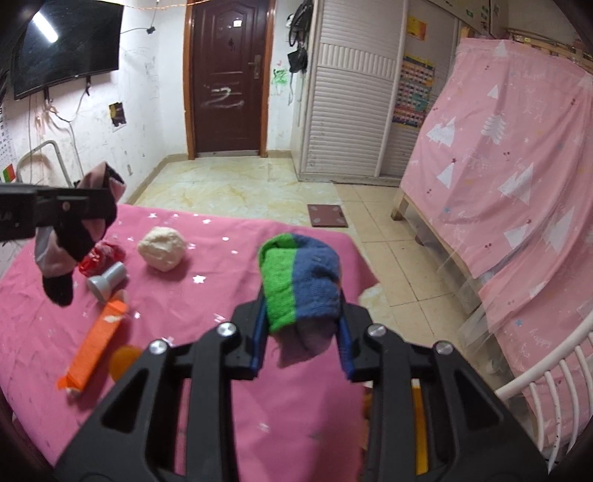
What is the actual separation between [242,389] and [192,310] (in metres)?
0.088

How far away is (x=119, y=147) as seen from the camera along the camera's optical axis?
126.7 centimetres

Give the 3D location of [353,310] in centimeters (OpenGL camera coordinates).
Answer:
(2.2, -3.1, -8.9)

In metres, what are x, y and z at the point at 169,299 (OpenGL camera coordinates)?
(-0.128, -0.064, -0.191)

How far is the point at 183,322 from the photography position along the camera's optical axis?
0.175 meters

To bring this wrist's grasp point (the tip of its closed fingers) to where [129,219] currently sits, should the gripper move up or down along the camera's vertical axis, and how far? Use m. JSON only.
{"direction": "up", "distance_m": 0.058}

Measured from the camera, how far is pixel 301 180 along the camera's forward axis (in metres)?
2.034

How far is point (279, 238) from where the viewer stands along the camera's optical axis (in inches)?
4.49

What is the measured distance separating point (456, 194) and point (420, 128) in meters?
1.162

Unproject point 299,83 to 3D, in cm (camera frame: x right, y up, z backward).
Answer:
(-1.1, 131.1, -168.0)

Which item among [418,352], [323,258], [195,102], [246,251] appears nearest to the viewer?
[418,352]

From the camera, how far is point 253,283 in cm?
21.9

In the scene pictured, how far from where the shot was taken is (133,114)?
137.5 centimetres

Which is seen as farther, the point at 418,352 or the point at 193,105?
the point at 193,105

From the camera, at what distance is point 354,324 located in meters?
0.081

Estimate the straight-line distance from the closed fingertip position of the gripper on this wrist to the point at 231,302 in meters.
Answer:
0.100

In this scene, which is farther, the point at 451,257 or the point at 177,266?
the point at 451,257

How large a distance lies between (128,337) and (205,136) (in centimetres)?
254.4

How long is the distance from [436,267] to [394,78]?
1538 mm

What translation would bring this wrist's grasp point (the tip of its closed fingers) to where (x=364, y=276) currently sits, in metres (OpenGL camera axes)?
(0.103, -0.033, -0.233)

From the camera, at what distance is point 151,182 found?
1.866 metres

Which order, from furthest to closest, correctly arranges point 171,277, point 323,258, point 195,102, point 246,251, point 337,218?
point 195,102 → point 337,218 → point 246,251 → point 171,277 → point 323,258

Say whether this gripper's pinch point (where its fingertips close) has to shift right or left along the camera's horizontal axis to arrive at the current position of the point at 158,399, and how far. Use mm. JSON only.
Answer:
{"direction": "left", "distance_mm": 42}

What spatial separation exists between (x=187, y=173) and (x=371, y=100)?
183.7cm

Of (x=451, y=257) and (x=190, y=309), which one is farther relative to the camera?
(x=451, y=257)

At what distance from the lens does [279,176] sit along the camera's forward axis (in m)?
2.075

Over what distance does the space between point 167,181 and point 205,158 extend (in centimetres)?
58.7
